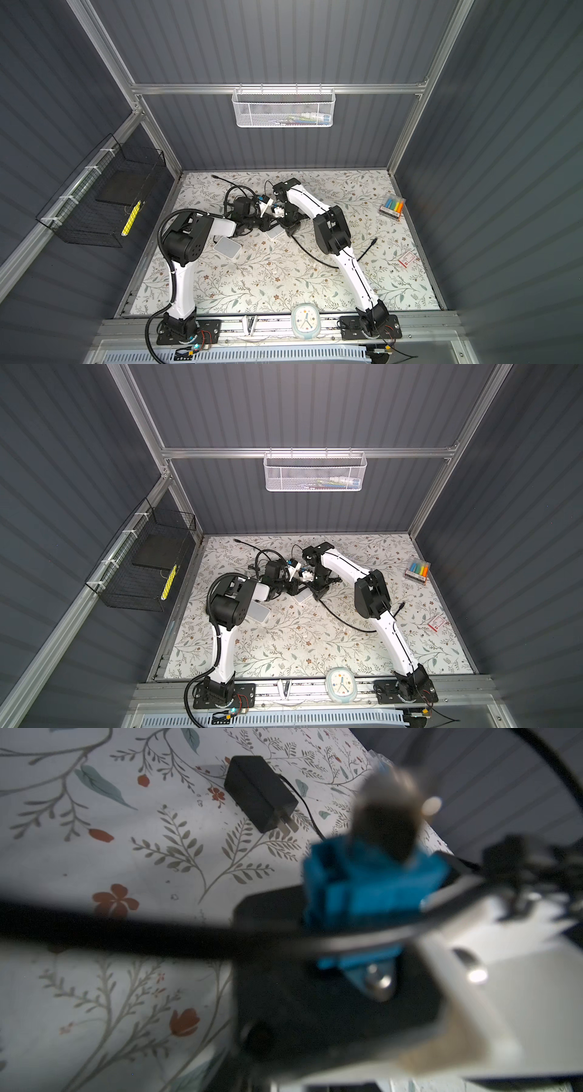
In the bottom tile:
What's the depth of the point at <111, 846> in this frame?
around 10.5 cm
which is deeper the black power adapter at pixel <260, 801> or the point at <510, 743>
the point at <510, 743>
What's the camera depth reading for the point at <70, 805>?
around 10.3 cm
What's the distance to the point at <217, 979> from the camera position?
around 10.4 cm
If you measured from the camera, would the point at <218, 1028> or the point at <270, 793> be closer?
the point at <218, 1028>
What distance separates the point at <503, 755> from the camera?
around 42.0 cm
distance from the point at <70, 805> to the black power adapter at pixel <260, 801>?
around 10.5 cm
